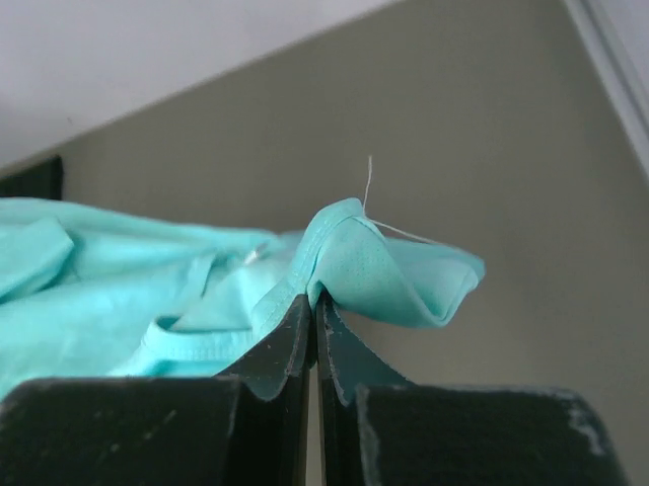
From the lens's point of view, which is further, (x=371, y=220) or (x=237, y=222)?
(x=237, y=222)

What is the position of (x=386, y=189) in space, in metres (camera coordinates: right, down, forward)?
(0.082, -0.075, 0.526)

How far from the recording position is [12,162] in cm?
82.4

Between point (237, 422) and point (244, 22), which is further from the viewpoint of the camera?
point (244, 22)

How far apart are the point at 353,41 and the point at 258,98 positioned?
173 millimetres

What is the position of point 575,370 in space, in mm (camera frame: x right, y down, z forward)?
(259, 128, 405)

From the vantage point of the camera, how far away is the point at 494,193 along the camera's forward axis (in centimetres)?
47.8

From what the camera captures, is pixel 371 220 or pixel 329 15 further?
pixel 329 15

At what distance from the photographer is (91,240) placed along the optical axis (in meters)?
0.317

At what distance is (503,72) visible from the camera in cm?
51.5

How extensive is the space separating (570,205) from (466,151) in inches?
5.32

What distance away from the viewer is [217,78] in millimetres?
682

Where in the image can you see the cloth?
(395, 268)

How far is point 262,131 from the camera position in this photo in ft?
2.037

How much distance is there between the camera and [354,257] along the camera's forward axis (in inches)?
5.62

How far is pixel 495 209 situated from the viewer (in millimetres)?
473

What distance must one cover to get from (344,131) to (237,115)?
0.627 feet
